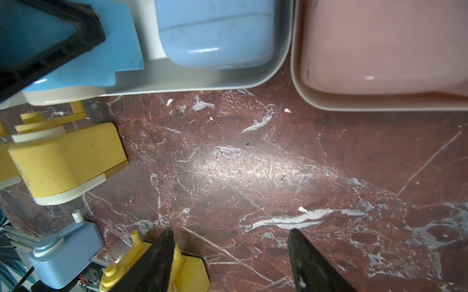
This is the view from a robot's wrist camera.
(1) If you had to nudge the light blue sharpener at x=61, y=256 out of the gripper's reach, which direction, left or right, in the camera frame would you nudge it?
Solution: left
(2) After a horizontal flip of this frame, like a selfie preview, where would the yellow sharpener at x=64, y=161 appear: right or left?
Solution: right
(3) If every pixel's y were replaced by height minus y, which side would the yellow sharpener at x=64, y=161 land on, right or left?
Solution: left
